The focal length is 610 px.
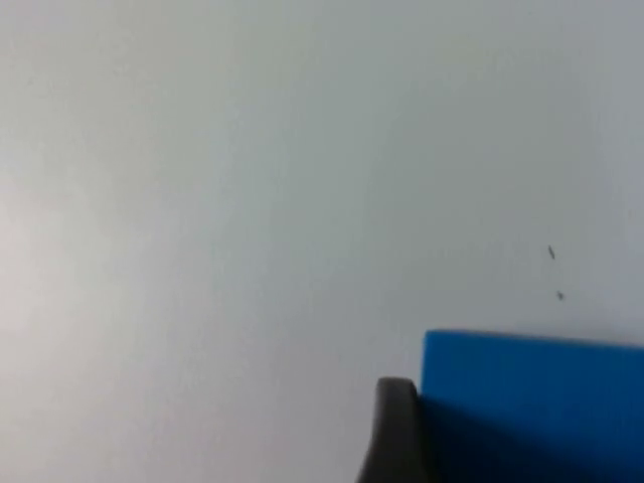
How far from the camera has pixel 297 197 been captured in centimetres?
18.6

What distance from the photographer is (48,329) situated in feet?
0.669

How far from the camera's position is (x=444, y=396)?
0.385 feet

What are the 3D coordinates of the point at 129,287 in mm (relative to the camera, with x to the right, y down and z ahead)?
(-62, 9, 198)

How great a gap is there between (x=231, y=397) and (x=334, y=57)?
108 mm

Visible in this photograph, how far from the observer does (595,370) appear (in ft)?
0.362

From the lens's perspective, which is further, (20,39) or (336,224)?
(20,39)

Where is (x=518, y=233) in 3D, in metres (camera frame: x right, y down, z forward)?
(0.054, -0.007, 0.167)

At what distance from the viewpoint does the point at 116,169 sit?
0.204 meters

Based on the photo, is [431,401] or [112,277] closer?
[431,401]

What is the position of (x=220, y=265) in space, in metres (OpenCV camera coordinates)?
(-0.031, 0.002, 0.190)

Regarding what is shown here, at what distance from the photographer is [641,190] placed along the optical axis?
161 mm

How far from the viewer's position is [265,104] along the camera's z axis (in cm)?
19.3

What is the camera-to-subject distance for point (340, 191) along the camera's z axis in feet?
0.598

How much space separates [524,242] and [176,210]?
0.348 ft

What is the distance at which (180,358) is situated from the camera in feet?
0.623

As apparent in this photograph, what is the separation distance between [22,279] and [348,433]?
122 millimetres

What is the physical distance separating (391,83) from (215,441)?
4.67 inches

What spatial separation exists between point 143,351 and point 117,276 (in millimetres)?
26

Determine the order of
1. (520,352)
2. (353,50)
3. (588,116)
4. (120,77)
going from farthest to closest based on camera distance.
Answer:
(120,77)
(353,50)
(588,116)
(520,352)

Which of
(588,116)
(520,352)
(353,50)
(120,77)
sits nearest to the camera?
(520,352)

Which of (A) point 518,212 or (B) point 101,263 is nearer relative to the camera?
(A) point 518,212
